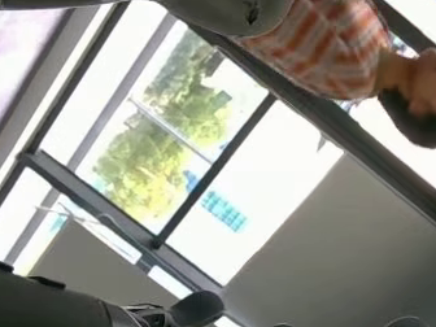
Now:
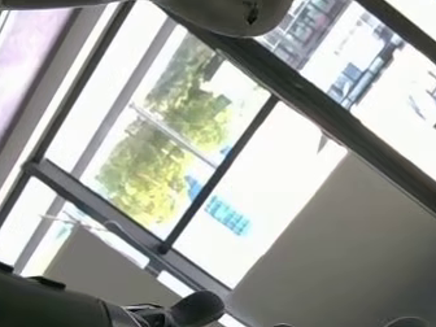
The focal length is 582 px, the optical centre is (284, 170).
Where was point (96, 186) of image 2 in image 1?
[92, 178]
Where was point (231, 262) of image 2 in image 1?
[223, 259]
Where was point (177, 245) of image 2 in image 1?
[170, 240]
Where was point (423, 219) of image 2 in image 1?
[417, 223]
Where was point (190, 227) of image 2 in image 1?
[184, 222]
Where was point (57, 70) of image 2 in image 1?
[56, 61]
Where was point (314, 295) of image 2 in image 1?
[306, 294]
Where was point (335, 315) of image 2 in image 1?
[326, 316]
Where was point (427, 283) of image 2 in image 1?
[420, 286]
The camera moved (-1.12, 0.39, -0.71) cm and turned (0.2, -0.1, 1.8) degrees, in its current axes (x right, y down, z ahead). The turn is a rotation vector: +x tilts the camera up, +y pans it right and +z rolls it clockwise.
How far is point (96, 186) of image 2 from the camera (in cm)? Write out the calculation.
In image 1: (92, 178)
Lens distortion: small
With the camera's turn undone = (92, 178) rotated by (-0.2, 0.1, -1.8) degrees = (93, 186)
Parallax in x = 93 - 96 = -3 px, too small to triangulate
Estimated depth ~ 289.5 cm
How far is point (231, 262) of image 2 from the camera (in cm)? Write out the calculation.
In image 1: (223, 259)
Lens distortion: small
With the camera's turn undone = (223, 259) rotated by (-0.2, 0.1, -1.8) degrees = (227, 263)
Parallax in x = 227 - 231 = -4 px, too small to triangulate
Estimated depth ~ 279.9 cm
